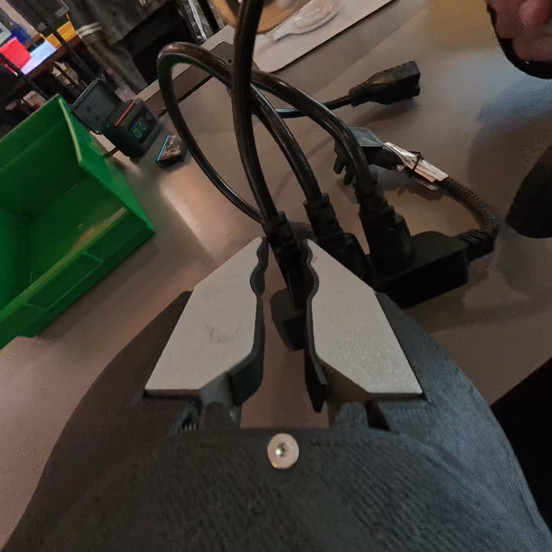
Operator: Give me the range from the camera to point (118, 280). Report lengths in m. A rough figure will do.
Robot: 0.31m.
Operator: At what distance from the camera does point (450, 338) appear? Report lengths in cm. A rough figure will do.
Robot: 16cm.
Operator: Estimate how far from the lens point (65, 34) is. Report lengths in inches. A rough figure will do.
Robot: 59in.
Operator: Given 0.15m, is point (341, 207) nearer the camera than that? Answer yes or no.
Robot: No.
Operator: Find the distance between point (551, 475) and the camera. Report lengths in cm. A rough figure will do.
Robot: 18cm.
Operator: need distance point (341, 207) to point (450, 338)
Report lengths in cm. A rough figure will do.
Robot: 13cm.
